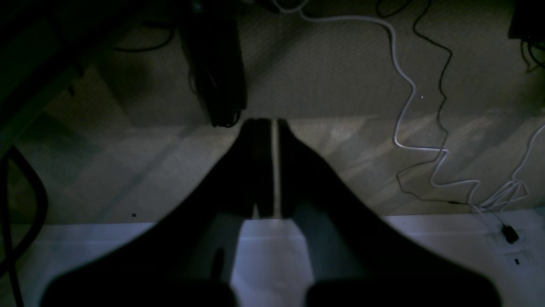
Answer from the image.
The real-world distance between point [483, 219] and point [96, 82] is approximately 71in.
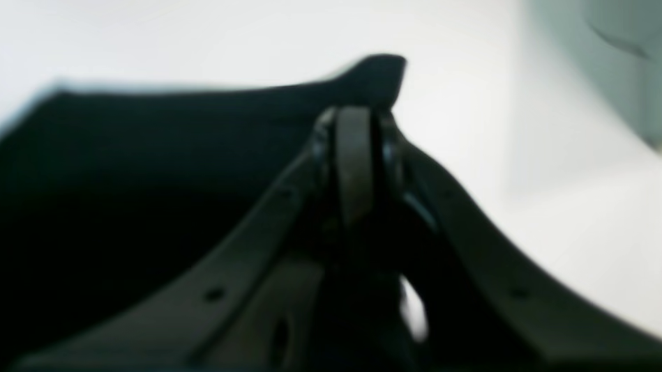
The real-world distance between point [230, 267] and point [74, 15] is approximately 11in.
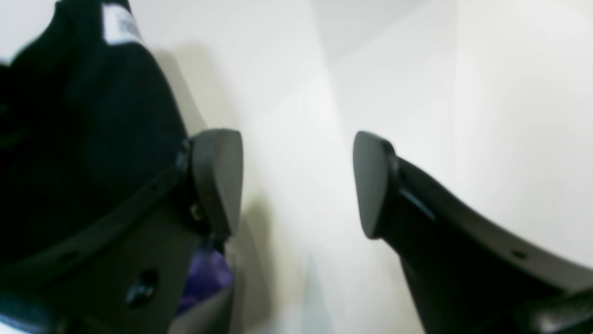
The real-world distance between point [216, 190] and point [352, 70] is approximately 8in.
